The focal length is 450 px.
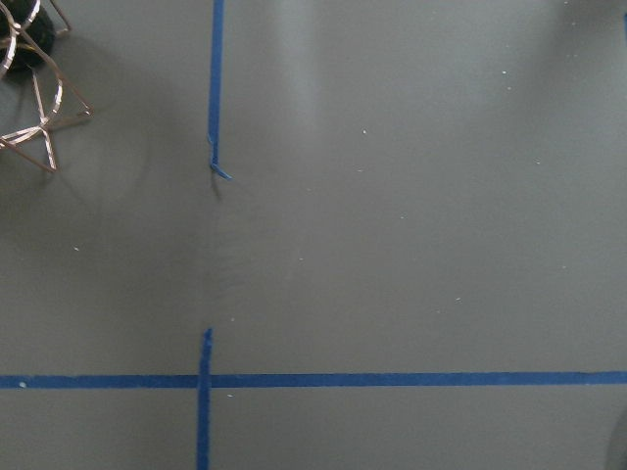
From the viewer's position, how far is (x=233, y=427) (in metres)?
0.361

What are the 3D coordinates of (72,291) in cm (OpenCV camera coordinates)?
(-20.4, 4.6, 38.5)

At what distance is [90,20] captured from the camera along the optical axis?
43.8 centimetres

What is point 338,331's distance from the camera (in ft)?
1.230

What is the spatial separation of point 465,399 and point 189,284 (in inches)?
9.62

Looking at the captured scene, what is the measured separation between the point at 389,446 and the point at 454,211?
200mm

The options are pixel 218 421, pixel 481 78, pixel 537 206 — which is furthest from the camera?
pixel 481 78

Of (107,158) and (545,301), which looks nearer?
(545,301)

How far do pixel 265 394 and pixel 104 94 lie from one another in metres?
0.308

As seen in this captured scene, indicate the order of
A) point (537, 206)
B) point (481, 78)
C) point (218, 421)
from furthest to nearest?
point (481, 78) > point (537, 206) > point (218, 421)

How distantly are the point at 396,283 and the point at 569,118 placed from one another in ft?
0.724

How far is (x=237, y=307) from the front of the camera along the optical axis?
14.98 inches

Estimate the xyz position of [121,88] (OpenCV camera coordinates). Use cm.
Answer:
(-17.9, -13.9, 42.4)

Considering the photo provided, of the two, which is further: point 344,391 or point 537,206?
point 537,206

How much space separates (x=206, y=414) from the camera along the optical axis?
36.3cm

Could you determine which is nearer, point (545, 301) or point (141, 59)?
point (545, 301)

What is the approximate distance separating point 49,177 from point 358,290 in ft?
0.956

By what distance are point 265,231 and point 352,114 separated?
13.4 centimetres

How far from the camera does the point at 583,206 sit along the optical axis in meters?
0.394

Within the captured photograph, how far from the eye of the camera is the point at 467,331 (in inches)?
14.71

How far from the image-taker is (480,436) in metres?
0.356

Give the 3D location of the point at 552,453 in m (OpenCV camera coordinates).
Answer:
(0.186, 0.169, 0.353)

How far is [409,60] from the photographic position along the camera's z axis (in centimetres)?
42.5
